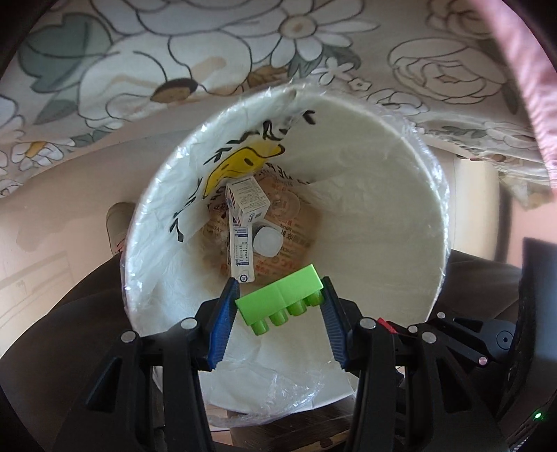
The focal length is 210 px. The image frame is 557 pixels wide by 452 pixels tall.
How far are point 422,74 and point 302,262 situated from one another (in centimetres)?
33.7

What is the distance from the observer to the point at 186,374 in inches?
1.97

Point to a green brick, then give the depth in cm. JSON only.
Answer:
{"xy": [278, 295], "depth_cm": 9.9}

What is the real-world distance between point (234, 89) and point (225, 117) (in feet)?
0.086

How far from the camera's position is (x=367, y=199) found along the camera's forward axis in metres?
0.212

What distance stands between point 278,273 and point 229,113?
0.312 m

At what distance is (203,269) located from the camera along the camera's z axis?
284 millimetres

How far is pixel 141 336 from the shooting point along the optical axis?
92 millimetres

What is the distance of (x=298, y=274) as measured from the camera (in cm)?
10.4

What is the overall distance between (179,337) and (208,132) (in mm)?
93

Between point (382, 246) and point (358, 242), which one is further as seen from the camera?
point (358, 242)

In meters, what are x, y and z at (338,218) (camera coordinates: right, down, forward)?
(0.080, -0.016, 0.285)

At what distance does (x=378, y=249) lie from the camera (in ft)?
0.738

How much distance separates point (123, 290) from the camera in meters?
0.088

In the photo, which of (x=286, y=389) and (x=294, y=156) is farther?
(x=294, y=156)

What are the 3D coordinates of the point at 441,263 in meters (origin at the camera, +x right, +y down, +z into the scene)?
(0.146, 0.030, 0.151)

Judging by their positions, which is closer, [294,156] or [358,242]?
[294,156]

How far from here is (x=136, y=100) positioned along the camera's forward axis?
0.068 meters
